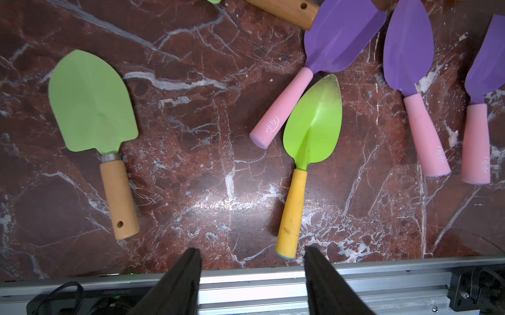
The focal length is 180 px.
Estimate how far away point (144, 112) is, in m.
0.21
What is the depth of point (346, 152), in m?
0.24
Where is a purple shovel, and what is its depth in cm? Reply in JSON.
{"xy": [409, 50], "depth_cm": 22.8}
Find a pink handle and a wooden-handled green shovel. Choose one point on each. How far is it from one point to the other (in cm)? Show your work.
Pink handle: at (265, 130), depth ≈ 19.6 cm
Wooden-handled green shovel: at (90, 102), depth ≈ 19.5 cm
Offset in the image plane ≈ 19.6 cm
Depth offset = 19.6 - 19.5 = 0.1 cm
Straight-line distance = √(offset in the image plane² + depth offset²) = √(19.6² + 0.1²) = 19.6 cm
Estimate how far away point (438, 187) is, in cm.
26.9
